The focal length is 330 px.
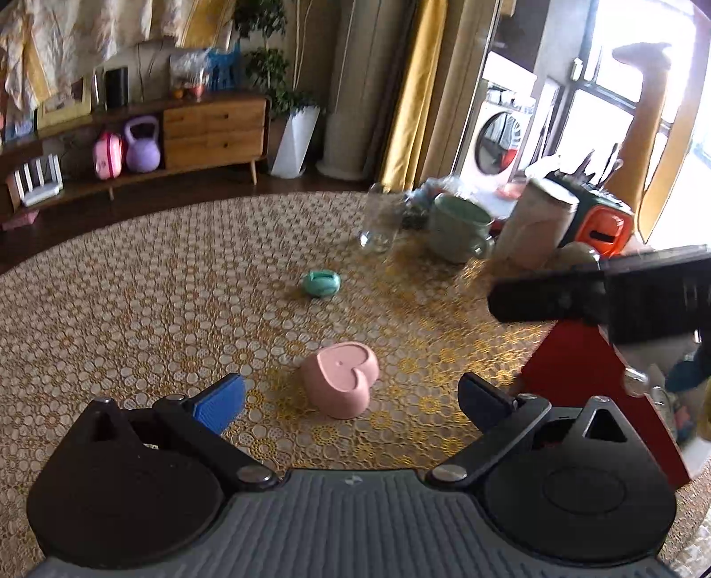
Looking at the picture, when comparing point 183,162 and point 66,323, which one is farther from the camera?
point 183,162

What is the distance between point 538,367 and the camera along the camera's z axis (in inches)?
11.59

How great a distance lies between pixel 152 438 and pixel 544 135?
2.997 m

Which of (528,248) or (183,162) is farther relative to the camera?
(183,162)

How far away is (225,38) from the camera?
3.768 ft

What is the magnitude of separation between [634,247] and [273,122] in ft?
5.116

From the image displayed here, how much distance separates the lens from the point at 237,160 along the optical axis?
147.3 centimetres

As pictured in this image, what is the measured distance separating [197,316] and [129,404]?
117mm

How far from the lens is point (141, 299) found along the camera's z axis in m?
0.313

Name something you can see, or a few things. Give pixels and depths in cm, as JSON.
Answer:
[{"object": "orange box", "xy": [602, 229], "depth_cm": 47.9}, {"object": "red box", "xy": [591, 378], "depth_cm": 23.1}, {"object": "pink heart-shaped dish", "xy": [341, 378], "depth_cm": 26.2}]

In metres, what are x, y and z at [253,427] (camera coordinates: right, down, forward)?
(-0.078, 0.102, 0.239)

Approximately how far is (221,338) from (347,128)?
1.633 meters

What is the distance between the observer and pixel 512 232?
17.31 inches

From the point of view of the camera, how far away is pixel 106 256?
13.88 inches

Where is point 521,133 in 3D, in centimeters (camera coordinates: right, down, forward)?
(118.0, -113.6, 190.9)

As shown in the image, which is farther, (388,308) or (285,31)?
(285,31)

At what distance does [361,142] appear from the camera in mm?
1677

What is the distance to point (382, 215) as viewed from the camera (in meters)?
0.424
